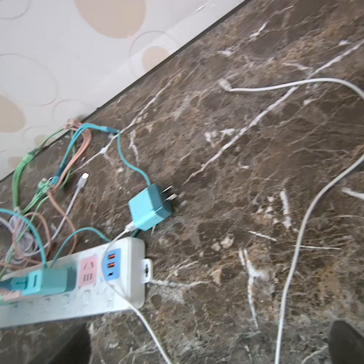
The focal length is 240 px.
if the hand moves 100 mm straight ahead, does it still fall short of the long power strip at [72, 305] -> Yes
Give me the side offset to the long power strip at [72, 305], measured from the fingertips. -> Left: 6.9 in
